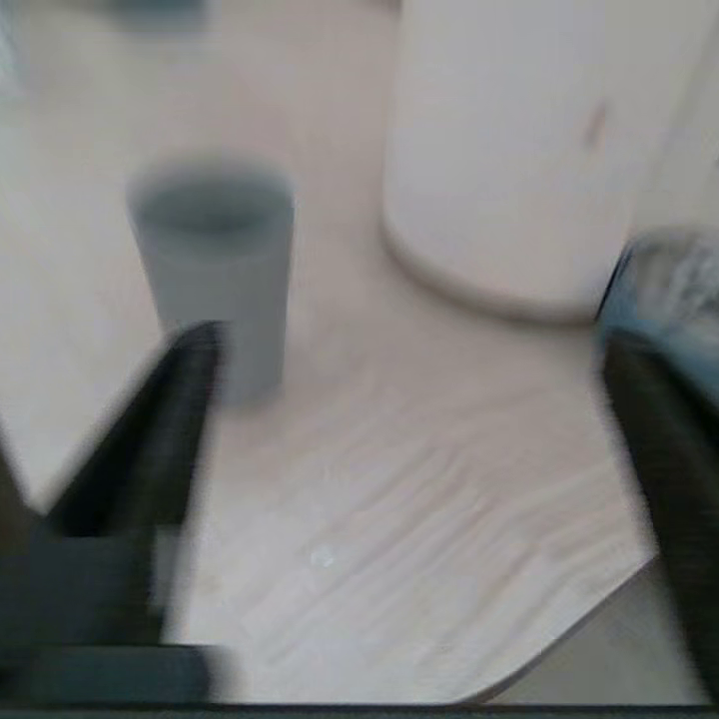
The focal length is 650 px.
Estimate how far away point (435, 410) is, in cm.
36.3
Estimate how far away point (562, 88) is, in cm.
33.2
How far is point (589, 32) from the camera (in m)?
0.311
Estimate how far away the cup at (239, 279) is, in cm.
31.3
